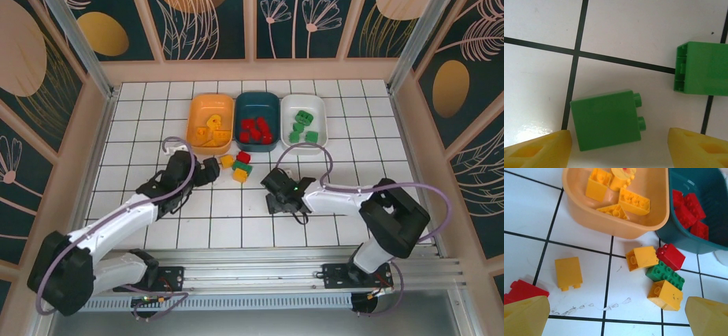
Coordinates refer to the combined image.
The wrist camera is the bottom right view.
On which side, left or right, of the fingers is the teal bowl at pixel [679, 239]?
right

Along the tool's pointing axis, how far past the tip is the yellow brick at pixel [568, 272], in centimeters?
about 8.5 centimeters

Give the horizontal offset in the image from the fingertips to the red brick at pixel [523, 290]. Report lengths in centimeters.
11.0 centimeters to the left

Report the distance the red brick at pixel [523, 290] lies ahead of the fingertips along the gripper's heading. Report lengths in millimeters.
about 55 millimeters

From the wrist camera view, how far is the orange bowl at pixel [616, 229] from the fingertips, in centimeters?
about 13.3 centimeters

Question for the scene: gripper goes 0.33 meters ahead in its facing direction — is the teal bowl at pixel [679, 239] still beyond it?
no

